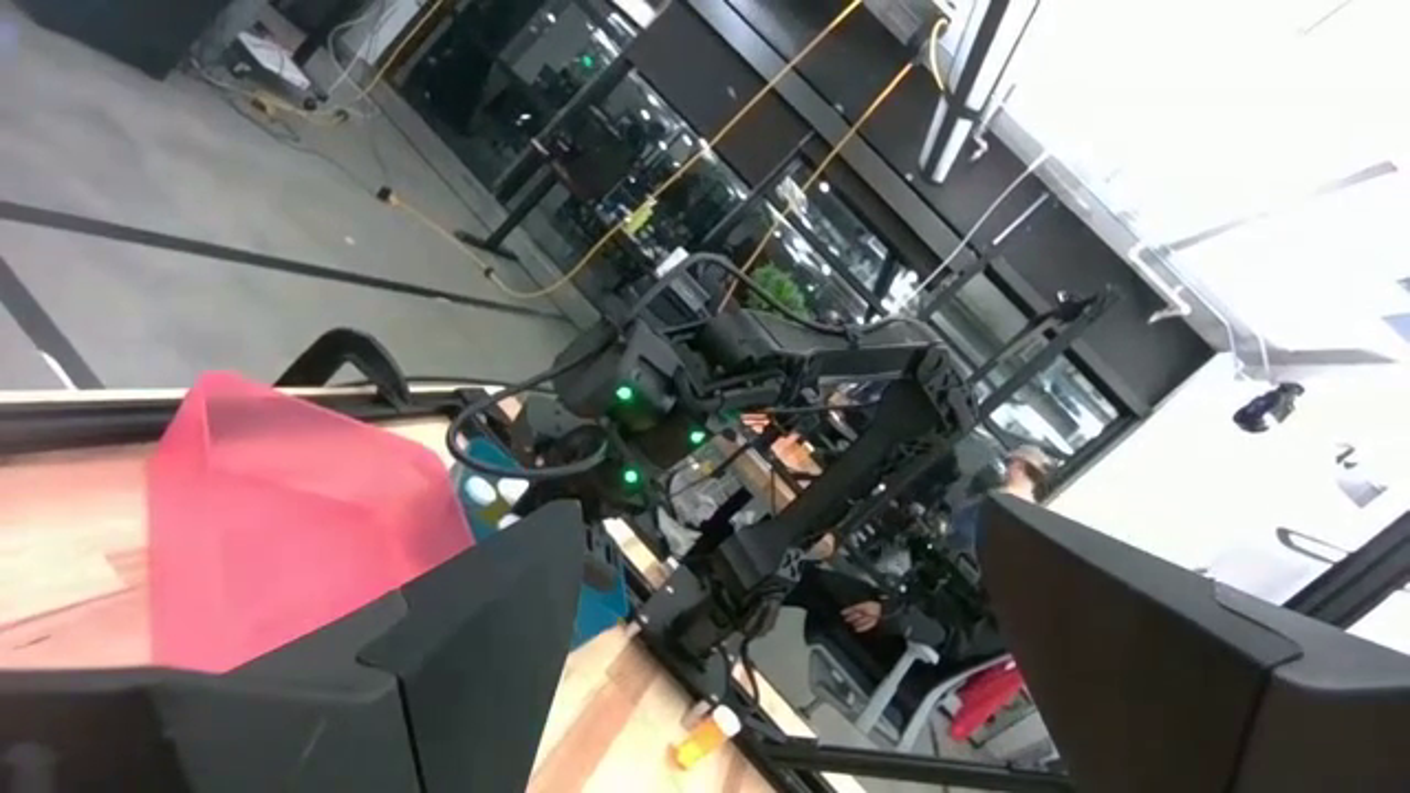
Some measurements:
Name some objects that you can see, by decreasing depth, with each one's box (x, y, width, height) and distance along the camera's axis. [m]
- red cloth: [950, 663, 74, 77]; 2.303 m
- gray chair: [800, 641, 213, 112]; 2.256 m
- orange bottle: [672, 705, 70, 66]; 0.699 m
- red plastic sheet: [148, 372, 323, 300]; 0.487 m

